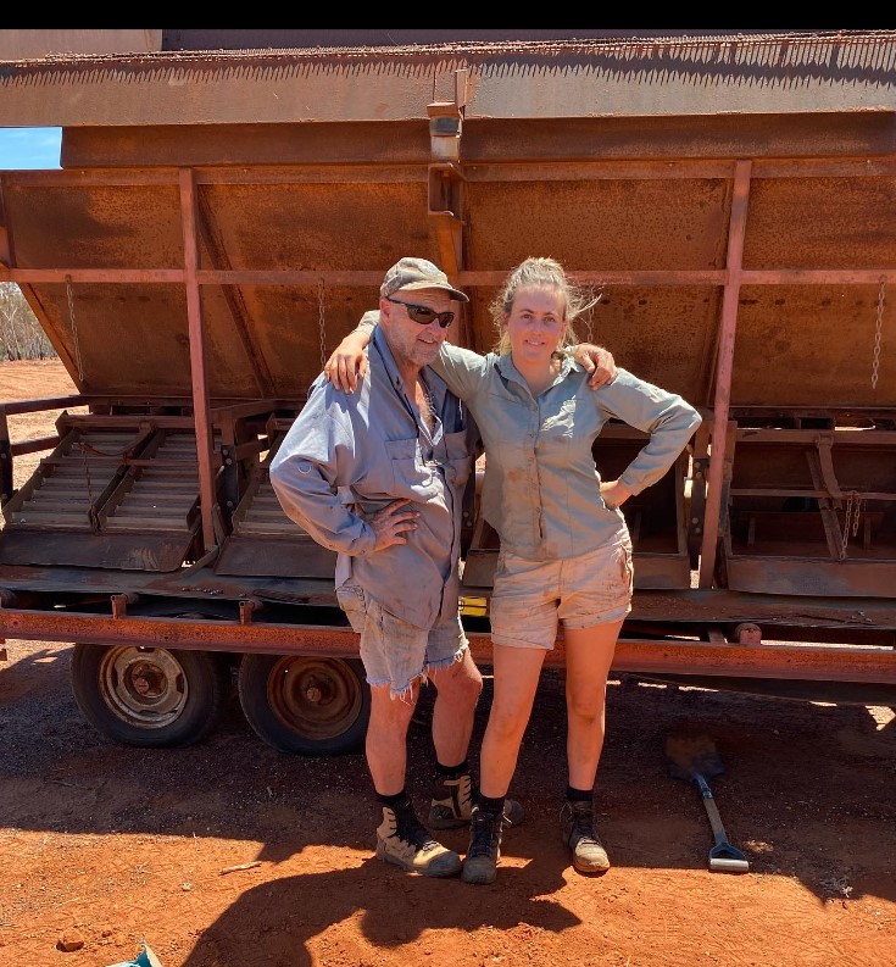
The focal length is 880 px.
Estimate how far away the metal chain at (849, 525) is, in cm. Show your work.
Endpoints: (852, 493), (847, 557)
Physical size ≈ 31.6 cm
Apparent size = √((852 − 847)² + (557 − 493)²) = 64 px
Depth = focal length × physical size ÷ apparent size = 880 × 31.6 ÷ 64 = 434.5 cm
